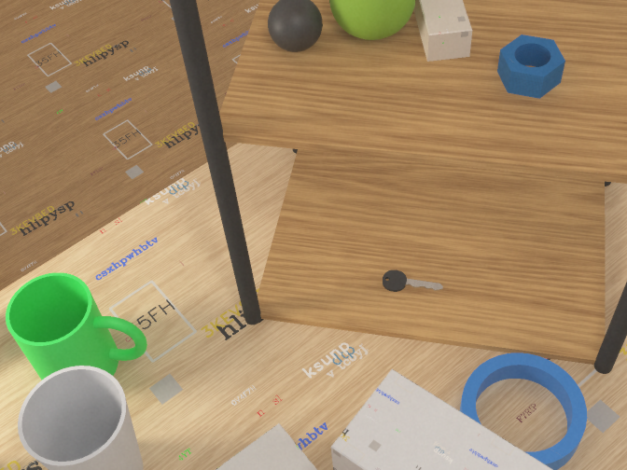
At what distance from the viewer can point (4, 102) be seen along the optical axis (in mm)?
2084

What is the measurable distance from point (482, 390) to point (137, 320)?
12.35 inches

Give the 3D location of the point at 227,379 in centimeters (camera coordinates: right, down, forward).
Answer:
(-7.5, 12.5, 75.8)

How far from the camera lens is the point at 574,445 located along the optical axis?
67.7 centimetres

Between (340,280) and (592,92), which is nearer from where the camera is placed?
(592,92)

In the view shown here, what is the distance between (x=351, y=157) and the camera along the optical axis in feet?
2.931

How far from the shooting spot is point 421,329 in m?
0.767

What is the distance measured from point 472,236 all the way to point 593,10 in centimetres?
24.7

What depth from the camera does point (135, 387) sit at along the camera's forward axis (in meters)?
0.758

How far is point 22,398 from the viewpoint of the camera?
0.759 metres

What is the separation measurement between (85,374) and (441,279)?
0.327 m

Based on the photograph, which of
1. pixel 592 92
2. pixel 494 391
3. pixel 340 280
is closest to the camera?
pixel 592 92

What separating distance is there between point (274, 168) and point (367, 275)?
168 millimetres

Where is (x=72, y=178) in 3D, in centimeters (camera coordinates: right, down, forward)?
(-52.9, -12.4, 192.3)

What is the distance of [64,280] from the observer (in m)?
0.727

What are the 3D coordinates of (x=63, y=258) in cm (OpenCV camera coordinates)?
(-24.1, 2.3, 84.7)

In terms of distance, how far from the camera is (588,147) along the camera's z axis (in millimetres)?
572

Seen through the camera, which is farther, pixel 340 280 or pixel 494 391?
pixel 340 280

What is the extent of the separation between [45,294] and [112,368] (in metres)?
0.087

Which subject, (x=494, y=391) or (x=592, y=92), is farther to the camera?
(x=494, y=391)

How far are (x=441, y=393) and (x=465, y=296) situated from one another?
3.77 inches

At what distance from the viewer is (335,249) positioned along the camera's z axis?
82.5 cm

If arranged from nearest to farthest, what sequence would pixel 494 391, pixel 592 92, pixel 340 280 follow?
pixel 592 92, pixel 494 391, pixel 340 280
